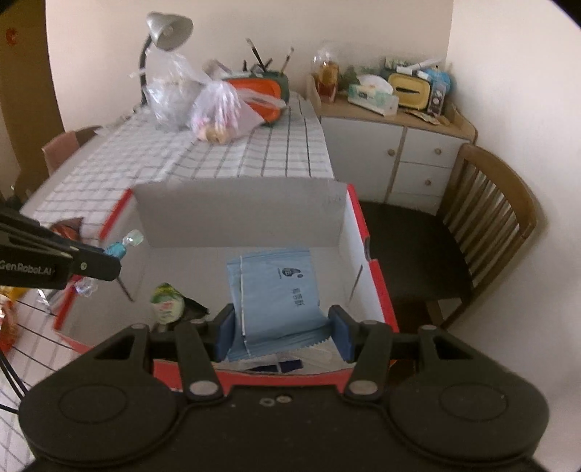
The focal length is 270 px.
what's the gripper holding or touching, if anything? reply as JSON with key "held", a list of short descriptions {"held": ["light blue packet"]}
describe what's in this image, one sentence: A gripper is over a white bin with red edges on a table with a checked cloth, with plastic bags, a desk lamp, a wooden chair and a cabinet behind it.
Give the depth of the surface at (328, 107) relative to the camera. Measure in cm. roughly 78.7 centimetres
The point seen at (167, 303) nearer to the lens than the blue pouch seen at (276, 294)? no
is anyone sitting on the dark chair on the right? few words No, it's empty.
